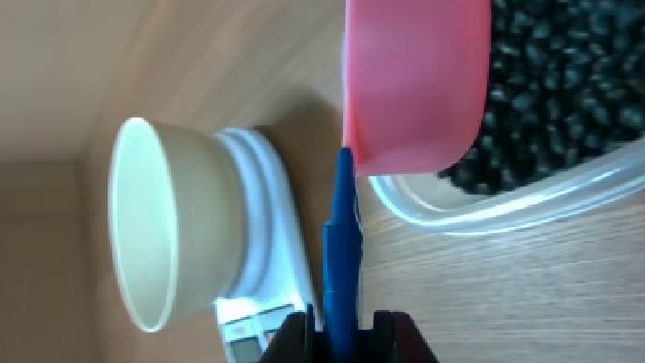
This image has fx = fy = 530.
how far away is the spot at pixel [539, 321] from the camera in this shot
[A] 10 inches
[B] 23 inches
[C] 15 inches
[A] 10 inches
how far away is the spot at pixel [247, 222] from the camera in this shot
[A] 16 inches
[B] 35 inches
[A] 16 inches
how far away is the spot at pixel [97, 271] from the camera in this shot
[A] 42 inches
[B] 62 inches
[A] 42 inches
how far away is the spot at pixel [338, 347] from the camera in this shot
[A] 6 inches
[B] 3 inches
[B] 3 inches
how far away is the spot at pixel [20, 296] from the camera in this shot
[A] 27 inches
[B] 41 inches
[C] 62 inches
[B] 41 inches
